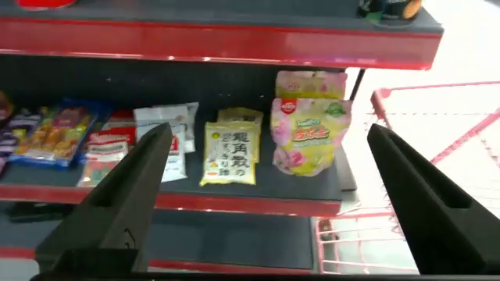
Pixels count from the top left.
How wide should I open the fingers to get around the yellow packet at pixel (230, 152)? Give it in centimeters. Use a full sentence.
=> To fit around the yellow packet at pixel (230, 152), the fingers should spread 12.1 cm.
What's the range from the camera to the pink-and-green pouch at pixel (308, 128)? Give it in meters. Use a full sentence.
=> The z-distance from the camera to the pink-and-green pouch at pixel (308, 128) is 0.552 m.
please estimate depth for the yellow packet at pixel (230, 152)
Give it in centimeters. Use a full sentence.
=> Seen from the camera, the yellow packet at pixel (230, 152) lies at a depth of 64.9 cm.
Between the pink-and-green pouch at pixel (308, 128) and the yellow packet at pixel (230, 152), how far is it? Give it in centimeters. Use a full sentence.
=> The straight-line distance between the yellow packet at pixel (230, 152) and the pink-and-green pouch at pixel (308, 128) is 20.9 cm.
